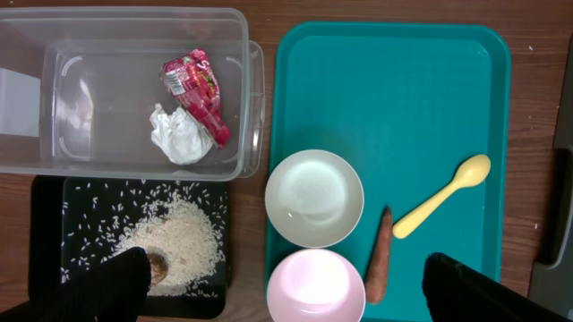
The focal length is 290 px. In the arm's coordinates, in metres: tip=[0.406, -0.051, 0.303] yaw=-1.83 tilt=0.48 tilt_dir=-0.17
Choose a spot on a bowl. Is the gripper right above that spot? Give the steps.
Bowl: pixel (315, 192)
Spot straight below the gripper: (296, 191)
Error right in the image ≈ 0.026 m
Error up in the image ≈ -0.001 m
Image right, in the arm's axes = (cos(yaw), sin(yaw)) = (cos(-1.83), sin(-1.83)) = (-0.256, -0.967)
Image up, in the arm's axes = (-sin(yaw), cos(yaw)) = (0.967, -0.256)
Move = error right * image right + error up * image up = 0.026 * (-0.256, -0.967) + (-0.001) * (0.967, -0.256) = (-0.008, -0.025) m
Target = tip + move = (0.406, -0.051) + (-0.008, -0.025) = (0.398, -0.076) m
Distance to move = sqrt((-0.008)^2 + (-0.025)^2) = 0.026 m
Lined up (within 0.02 m)? 0.026 >= 0.02, so no
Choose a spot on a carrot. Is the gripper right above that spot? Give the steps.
Carrot: pixel (377, 277)
Spot straight below the gripper: (296, 191)
Error right in the image ≈ 0.106 m
Error up in the image ≈ -0.107 m
Image right, in the arm's axes = (cos(yaw), sin(yaw)) = (cos(-1.83), sin(-1.83)) = (-0.256, -0.967)
Image up, in the arm's axes = (-sin(yaw), cos(yaw)) = (0.967, -0.256)
Move = error right * image right + error up * image up = 0.106 * (-0.256, -0.967) + (-0.107) * (0.967, -0.256) = (-0.131, -0.075) m
Target = tip + move = (0.406, -0.051) + (-0.131, -0.075) = (0.275, -0.126) m
Distance to move = sqrt((-0.131)^2 + (-0.075)^2) = 0.151 m
Lined up (within 0.02 m)? 0.151 >= 0.02, so no
